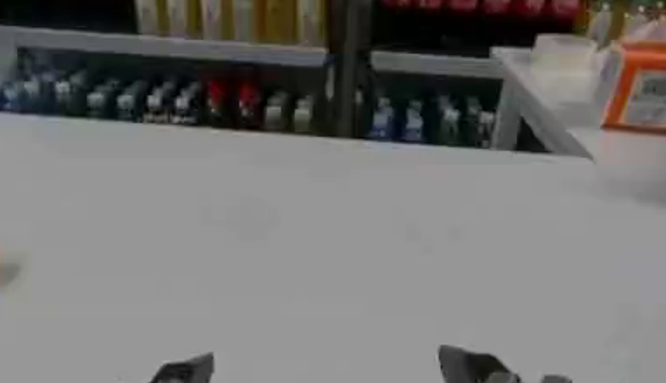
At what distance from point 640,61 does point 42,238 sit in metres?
0.633

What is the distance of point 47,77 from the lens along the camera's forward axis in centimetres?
144.3

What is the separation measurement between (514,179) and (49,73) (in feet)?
4.365

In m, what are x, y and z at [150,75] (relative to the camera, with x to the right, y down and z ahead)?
(-0.487, -0.306, 1.544)

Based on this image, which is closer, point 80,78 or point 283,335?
point 283,335

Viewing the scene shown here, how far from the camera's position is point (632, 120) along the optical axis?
2.260 feet

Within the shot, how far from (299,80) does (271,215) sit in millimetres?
1086

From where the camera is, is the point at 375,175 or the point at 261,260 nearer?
the point at 261,260

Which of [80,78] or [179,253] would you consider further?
[80,78]

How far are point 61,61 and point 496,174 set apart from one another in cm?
136.5

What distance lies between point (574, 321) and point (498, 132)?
0.826 meters

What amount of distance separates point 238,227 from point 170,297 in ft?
0.309

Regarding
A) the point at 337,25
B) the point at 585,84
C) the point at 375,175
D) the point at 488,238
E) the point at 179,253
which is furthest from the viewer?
the point at 337,25

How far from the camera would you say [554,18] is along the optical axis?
1263 millimetres

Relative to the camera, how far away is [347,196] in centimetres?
48.1

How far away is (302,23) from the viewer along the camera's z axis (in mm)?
1287

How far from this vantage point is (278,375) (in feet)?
0.939

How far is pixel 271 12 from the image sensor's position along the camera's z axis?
1295mm

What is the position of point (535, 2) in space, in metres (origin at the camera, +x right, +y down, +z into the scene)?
(0.419, -0.390, 1.245)

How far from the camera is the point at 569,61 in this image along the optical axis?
97.6cm

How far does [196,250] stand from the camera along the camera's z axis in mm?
390

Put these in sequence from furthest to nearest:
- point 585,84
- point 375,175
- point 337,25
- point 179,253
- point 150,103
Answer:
point 150,103 > point 337,25 > point 585,84 > point 375,175 > point 179,253

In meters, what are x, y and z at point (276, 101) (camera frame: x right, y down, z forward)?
(-0.137, -0.213, 1.403)
